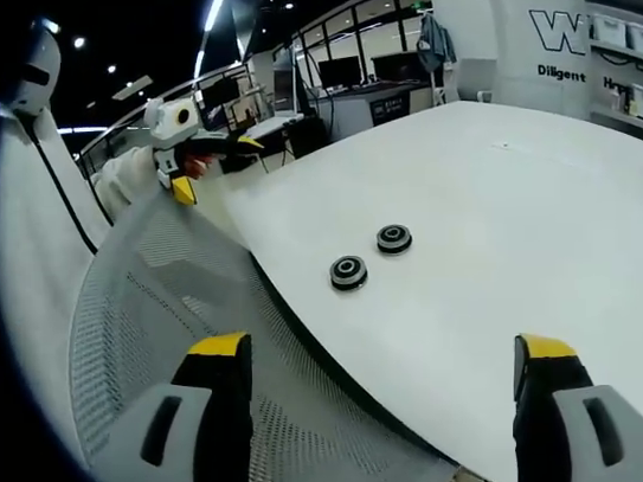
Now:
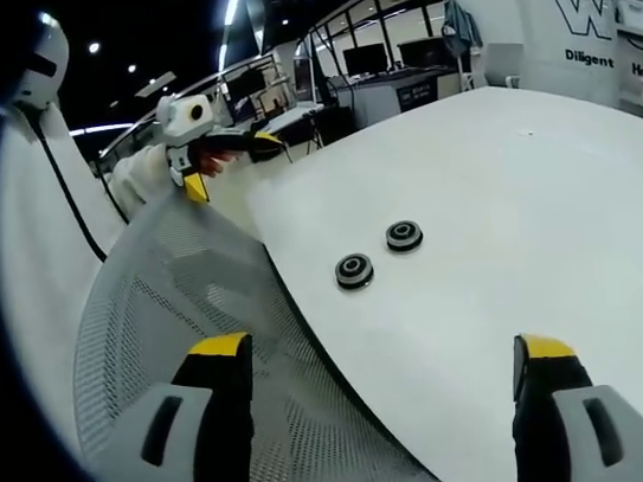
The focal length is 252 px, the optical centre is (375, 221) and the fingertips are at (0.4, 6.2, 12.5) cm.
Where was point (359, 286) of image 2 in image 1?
[353, 287]
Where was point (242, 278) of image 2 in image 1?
[232, 279]
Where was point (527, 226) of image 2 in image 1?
[509, 230]
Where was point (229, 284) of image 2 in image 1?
[220, 285]
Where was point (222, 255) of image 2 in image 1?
[209, 256]
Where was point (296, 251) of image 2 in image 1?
[285, 254]
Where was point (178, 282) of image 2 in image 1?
[167, 281]
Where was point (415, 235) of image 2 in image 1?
[404, 237]
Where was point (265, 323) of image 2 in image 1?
[259, 325]
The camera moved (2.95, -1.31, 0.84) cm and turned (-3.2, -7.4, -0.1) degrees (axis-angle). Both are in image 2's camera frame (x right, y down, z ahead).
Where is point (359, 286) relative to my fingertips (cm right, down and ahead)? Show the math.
Match in image 1: (353, 287)
Lens distortion: small
Without the rotation = (353, 287) rotated by (3.2, 7.4, 0.1) degrees = (386, 272)
Disparity in x = 386 - 359 = 27 px
Pixels from centre = 386 - 375 = 11 px
Depth = (focal length * move right - pixels from centre * move ahead) / disparity = (252 * 2.95 - 11 * 0.84) / 27 = (743.4 - 9.24) / 27 = 734.16 / 27 = 27.2 cm
Right of the camera ~ -1.8 cm
Down from the camera ~ 7.2 cm
Offset = (right, down, depth) - fingertips = (-1.8, 7.2, 27.2) - (0.4, 6.2, 12.5) = (-2.2, 1.0, 14.7) cm
Between the fingers? no
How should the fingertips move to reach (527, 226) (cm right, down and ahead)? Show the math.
Match in image 1: (509, 230)
Lens distortion: too large to triangulate
Estimated depth ~ 27.5 cm
Right of the camera ~ 19.1 cm
Down from the camera ~ 0.7 cm
Offset = (right, down, depth) - fingertips = (19.1, 0.7, 27.5) - (0.4, 6.2, 12.5) = (18.7, -5.5, 15.0) cm
Between the fingers? no
